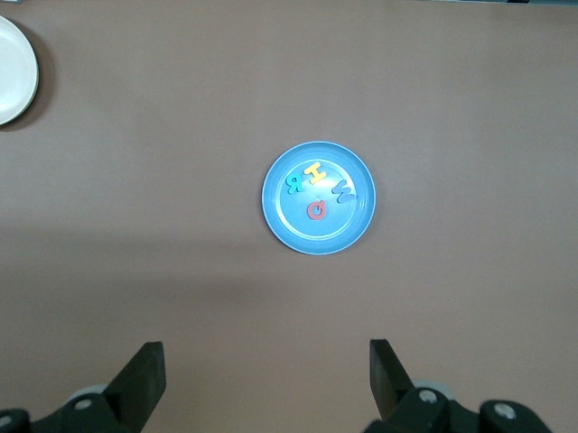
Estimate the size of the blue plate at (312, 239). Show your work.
Actual size ≈ 20.1 cm
Edges: (261, 198), (376, 198)
Apparent size = 376 − 261 = 115 px
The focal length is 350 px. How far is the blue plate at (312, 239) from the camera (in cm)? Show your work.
Depth = focal length × actual size / apparent size = 350 × 20.1 / 115 = 61.2 cm
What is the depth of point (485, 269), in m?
0.636
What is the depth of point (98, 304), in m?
0.643
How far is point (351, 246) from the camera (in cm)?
63.6
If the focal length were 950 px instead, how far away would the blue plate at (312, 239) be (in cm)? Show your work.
Depth = focal length × actual size / apparent size = 950 × 20.1 / 115 = 166.0 cm
